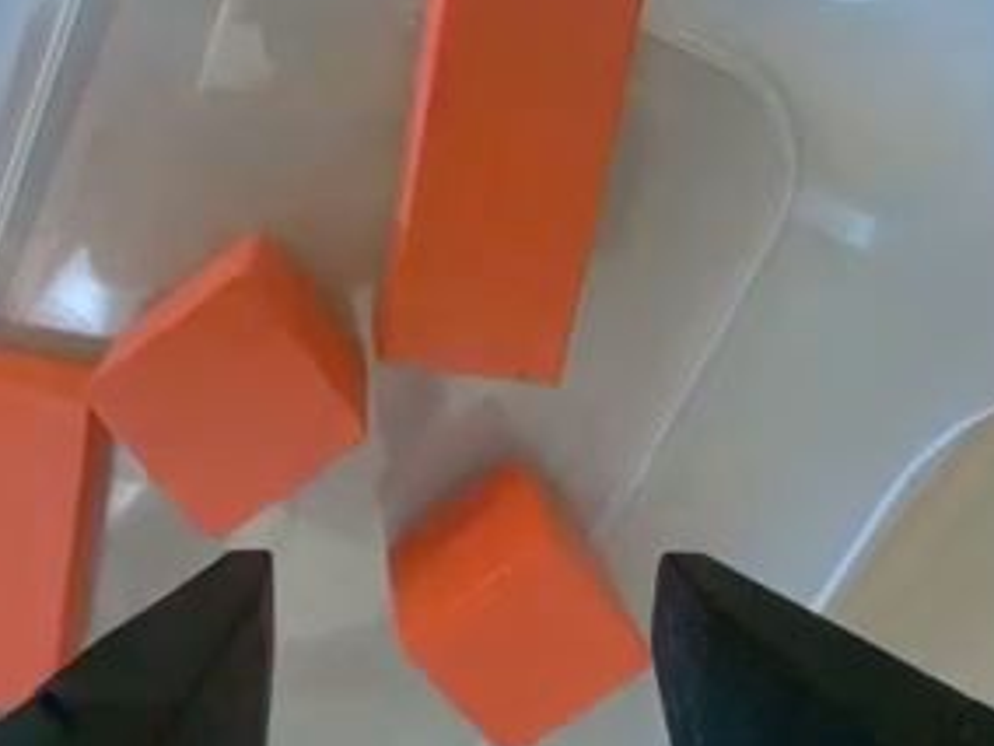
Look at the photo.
The estimated width of the red-orange cube at x=523, y=642 is 32 millimeters.
